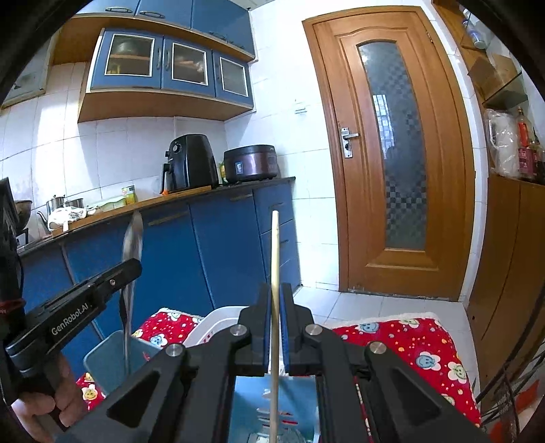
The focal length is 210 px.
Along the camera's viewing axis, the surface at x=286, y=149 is 1.258 meters out.
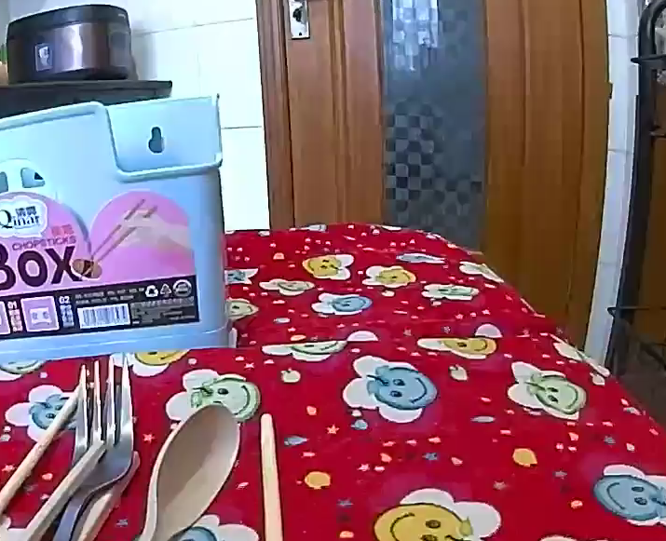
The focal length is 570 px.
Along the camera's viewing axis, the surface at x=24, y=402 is 0.223 meters out.
